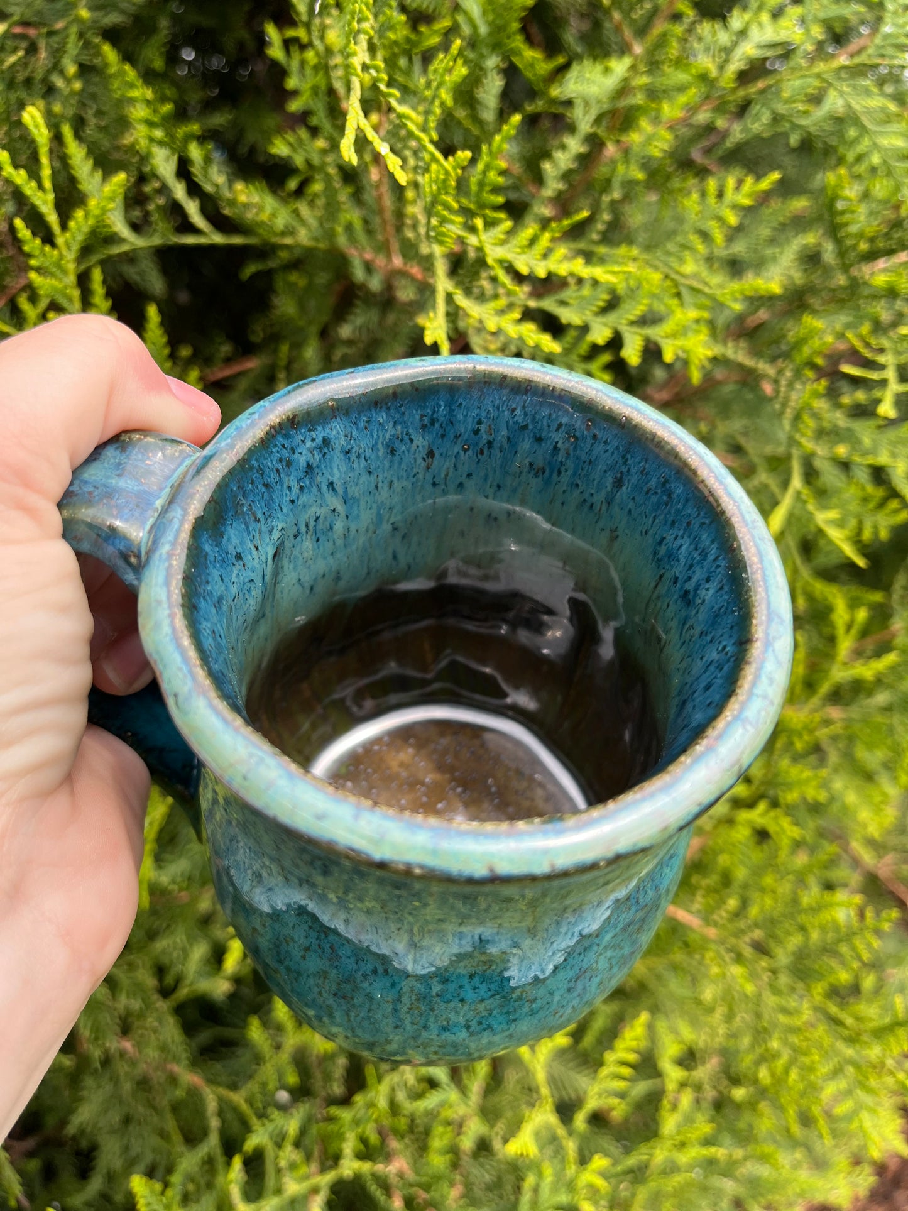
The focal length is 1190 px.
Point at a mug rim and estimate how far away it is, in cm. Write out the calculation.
Location: (469, 839)
Opposite edges: (139, 626), (783, 694)
Span in pixels = sqrt((783 - 139)**2 + (694 - 626)**2) = 648 px
Physical span ~ 8.8 cm
Distance = focal length * physical span / span in pixels = 1190 * 8.8 / 648 = 16.2 cm
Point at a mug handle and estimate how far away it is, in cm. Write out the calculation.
Location: (120, 542)
Opposite edges: (116, 440), (196, 832)
Span in pixels = sqrt((196 - 116)**2 + (832 - 440)**2) = 400 px
Physical span ~ 6.5 cm
Distance = focal length * physical span / span in pixels = 1190 * 6.5 / 400 = 19.3 cm
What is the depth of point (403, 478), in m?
0.222
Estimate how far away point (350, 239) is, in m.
0.270
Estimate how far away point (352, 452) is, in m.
0.210
